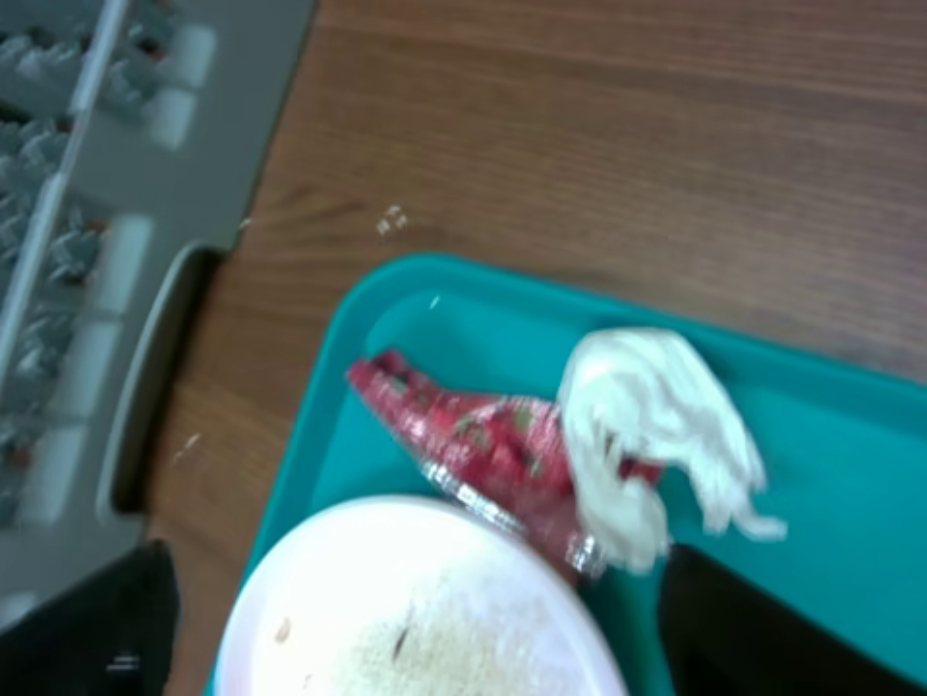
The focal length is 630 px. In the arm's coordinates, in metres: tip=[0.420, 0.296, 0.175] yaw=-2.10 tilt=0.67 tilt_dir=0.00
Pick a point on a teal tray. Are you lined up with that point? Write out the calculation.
Teal tray: pixel (898, 461)
Going straight down, the gripper lands at: (573, 490)
Gap right in the picture ≈ 0.110 m
Gap up in the picture ≈ 0.014 m
Picture right, in the arm's axes = (cos(yaw), sin(yaw)) = (cos(-2.10), sin(-2.10)) = (-0.505, -0.863)
Picture up, in the arm's axes = (-sin(yaw), cos(yaw)) = (0.863, -0.505)
Move = gap right × picture right + gap up × picture up = 0.110 × (-0.505, -0.863) + 0.014 × (0.863, -0.505) = (-0.043, -0.102) m
Goal = tip + move = (0.420, 0.296) + (-0.043, -0.102) = (0.377, 0.194) m
Length of the move = √((-0.043)² + (-0.102)²) = 0.111 m
Lined up (within 0.02 m)? 0.111 ≥ 0.02, so no
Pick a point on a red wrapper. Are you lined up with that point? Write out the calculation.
Red wrapper: pixel (483, 437)
Going straight down, the gripper lands at: (573, 490)
Gap right in the picture ≈ -0.036 m
Gap up in the picture ≈ 0.020 m
Picture right, in the arm's axes = (cos(yaw), sin(yaw)) = (cos(-2.10), sin(-2.10)) = (-0.505, -0.863)
Picture up, in the arm's axes = (-sin(yaw), cos(yaw)) = (0.863, -0.505)
Move = gap right × picture right + gap up × picture up = -0.036 × (-0.505, -0.863) + 0.020 × (0.863, -0.505) = (0.035, 0.021) m
Goal = tip + move = (0.420, 0.296) + (0.035, 0.021) = (0.455, 0.317) m
Length of the move = √(0.035² + 0.021²) = 0.041 m
Lined up (within 0.02 m)? 0.041 ≥ 0.02, so no
